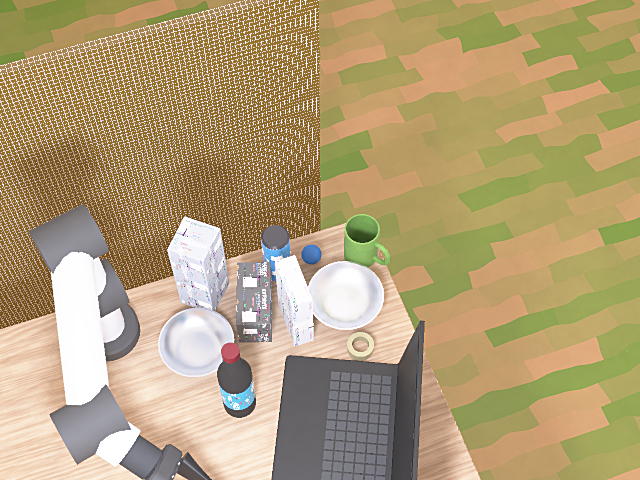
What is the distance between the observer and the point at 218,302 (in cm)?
202.9

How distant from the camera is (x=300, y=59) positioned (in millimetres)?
2137

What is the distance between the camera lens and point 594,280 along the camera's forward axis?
2876 mm

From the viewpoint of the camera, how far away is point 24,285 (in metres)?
2.486

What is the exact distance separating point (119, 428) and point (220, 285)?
432 mm

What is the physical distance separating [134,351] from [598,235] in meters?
1.495

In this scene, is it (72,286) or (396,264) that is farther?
(396,264)

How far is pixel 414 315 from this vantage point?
9.270ft

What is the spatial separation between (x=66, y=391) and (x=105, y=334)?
276mm

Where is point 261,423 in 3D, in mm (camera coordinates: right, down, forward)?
(-106, 333, 1917)

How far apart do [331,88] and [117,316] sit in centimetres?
147.7

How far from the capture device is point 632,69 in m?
3.241

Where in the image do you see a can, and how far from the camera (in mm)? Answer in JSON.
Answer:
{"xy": [275, 246], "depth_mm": 1948}

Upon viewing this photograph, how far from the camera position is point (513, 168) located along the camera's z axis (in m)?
3.061

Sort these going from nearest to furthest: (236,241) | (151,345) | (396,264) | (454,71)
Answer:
(151,345) < (236,241) < (396,264) < (454,71)

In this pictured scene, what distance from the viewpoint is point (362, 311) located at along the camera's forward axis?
6.643ft

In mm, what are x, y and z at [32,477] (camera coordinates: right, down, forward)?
(-508, 420, 1868)

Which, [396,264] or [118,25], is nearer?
[396,264]

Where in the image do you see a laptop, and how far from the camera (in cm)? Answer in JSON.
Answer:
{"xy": [350, 418], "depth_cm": 190.7}
